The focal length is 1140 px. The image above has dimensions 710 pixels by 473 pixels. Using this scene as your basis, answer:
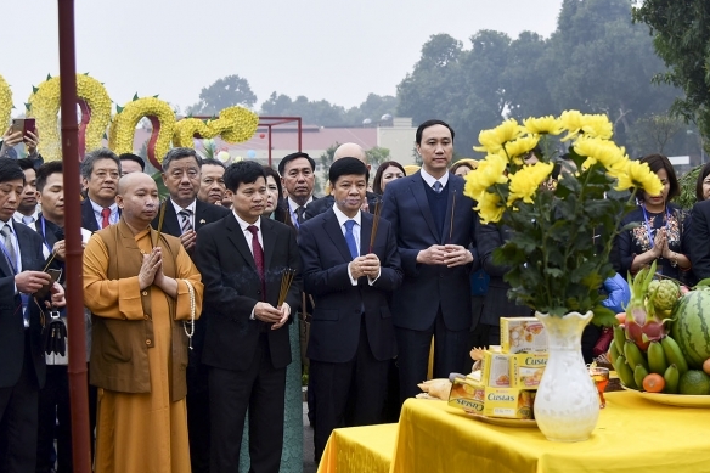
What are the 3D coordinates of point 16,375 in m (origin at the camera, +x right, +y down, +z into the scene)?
(-1.54, 0.63, 5.21)

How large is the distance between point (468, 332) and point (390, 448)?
286cm

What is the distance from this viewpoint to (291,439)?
629 centimetres

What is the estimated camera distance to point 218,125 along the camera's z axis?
13.5m

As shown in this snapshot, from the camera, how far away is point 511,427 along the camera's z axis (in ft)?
9.28

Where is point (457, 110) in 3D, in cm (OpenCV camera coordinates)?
(697, -858, 7673)

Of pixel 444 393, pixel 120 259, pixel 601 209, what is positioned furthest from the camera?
pixel 120 259

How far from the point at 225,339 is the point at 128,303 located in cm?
63

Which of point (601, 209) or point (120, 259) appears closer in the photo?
point (601, 209)

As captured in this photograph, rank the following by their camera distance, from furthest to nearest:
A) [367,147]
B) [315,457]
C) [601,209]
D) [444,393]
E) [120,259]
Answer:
[367,147]
[315,457]
[120,259]
[444,393]
[601,209]

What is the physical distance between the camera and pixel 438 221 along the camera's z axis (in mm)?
6280

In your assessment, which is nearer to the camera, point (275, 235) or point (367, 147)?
point (275, 235)

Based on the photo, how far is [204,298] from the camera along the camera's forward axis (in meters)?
5.82

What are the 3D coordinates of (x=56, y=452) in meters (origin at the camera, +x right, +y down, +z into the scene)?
(-1.62, 1.17, 6.21)

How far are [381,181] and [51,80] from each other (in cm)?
471

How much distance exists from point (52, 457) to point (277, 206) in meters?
2.40

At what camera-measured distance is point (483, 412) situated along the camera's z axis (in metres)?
2.89

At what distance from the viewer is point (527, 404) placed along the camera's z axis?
9.22ft

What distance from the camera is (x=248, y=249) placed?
591cm

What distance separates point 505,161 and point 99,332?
3.23m

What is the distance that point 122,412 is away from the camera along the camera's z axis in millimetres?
5474

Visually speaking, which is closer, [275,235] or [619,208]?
[619,208]

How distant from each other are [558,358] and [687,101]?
15.6m
